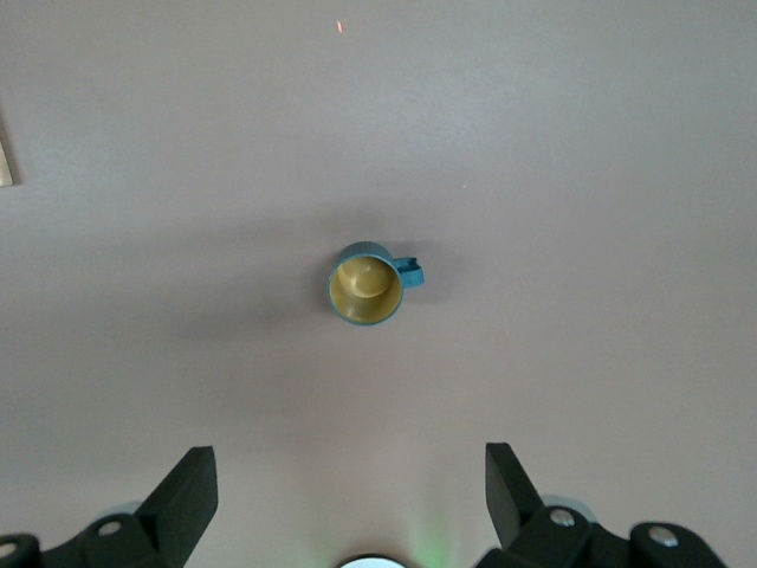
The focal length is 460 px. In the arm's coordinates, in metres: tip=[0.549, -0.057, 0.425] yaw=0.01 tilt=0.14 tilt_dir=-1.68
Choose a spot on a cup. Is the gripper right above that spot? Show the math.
Cup: pixel (369, 281)
Going straight down, the gripper lands at: (374, 248)
Error right in the picture ≈ -0.007 m
Error up in the picture ≈ -0.037 m
Picture right, in the arm's axes = (cos(yaw), sin(yaw)) = (cos(0.01), sin(0.01)) = (1.000, 0.010)
Picture up, in the arm's axes = (-sin(yaw), cos(yaw)) = (-0.010, 1.000)
Move = error right × picture right + error up × picture up = -0.007 × (1.000, 0.010) + (-0.037) × (-0.010, 1.000) = (-0.007, -0.037) m
Target = tip + move = (0.549, -0.057) + (-0.007, -0.037) = (0.542, -0.094) m
Length of the move = √((-0.007)² + (-0.037)²) = 0.038 m
Lined up (within 0.02 m)? 0.038 ≥ 0.02, so no
